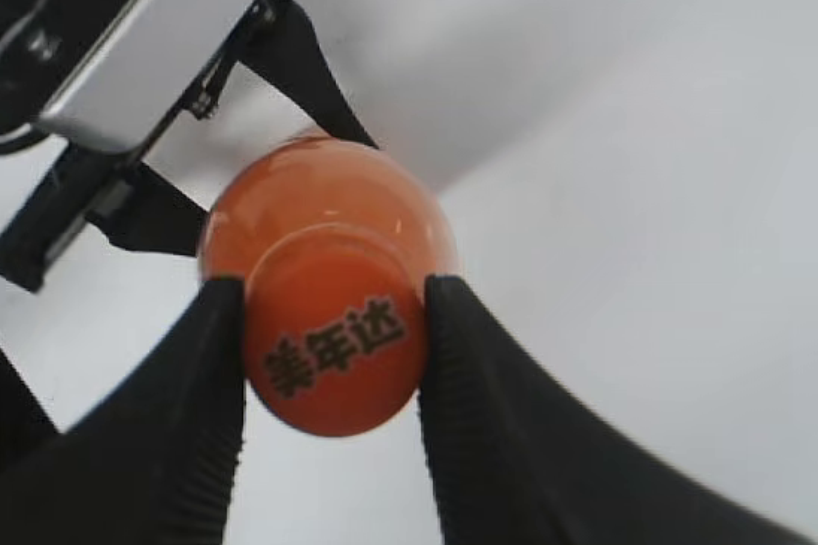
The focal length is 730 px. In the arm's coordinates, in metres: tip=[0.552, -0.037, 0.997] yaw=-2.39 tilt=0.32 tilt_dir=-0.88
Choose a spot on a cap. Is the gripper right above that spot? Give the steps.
Cap: at (336, 351)
Spot straight below the gripper: (336, 335)
Error right in the image ~ -0.001 m
Error up in the image ~ 0.001 m
Image right, in the arm's axes = (cos(yaw), sin(yaw)) = (cos(-2.39), sin(-2.39)) = (-0.731, -0.683)
Image up, in the arm's axes = (-sin(yaw), cos(yaw)) = (0.683, -0.731)
Move = error right * image right + error up * image up = -0.001 * (-0.731, -0.683) + 0.001 * (0.683, -0.731) = (0.001, 0.000) m
New position = tip + move = (0.552, -0.037) + (0.001, 0.000) = (0.553, -0.037) m
Distance to move = sqrt(0.001**2 + 0.000**2) = 0.001 m
Lined up (within 0.02 m)? 0.001 < 0.02, so yes
